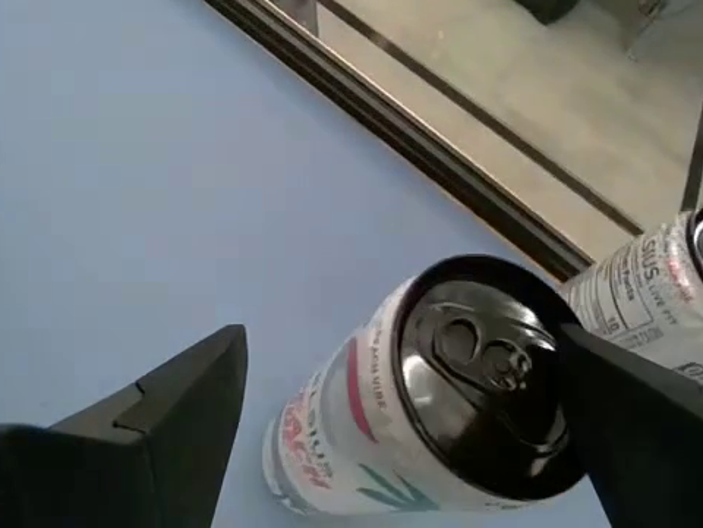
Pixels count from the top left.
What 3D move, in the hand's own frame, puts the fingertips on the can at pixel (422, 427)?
right: 0.002 m, then down: 0.008 m, then back: 0.018 m
